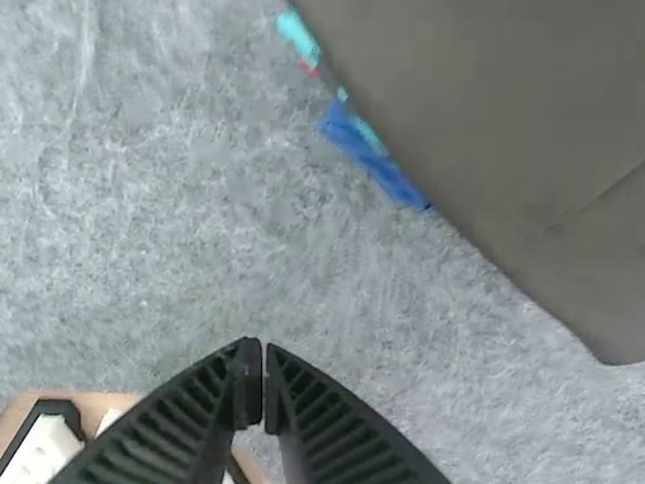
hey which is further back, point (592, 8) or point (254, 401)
point (592, 8)

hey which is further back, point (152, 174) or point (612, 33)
point (152, 174)

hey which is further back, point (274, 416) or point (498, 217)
point (498, 217)

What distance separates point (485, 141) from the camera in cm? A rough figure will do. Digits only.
16

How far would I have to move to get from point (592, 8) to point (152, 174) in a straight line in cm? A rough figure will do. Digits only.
15

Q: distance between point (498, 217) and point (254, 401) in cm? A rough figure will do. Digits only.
9

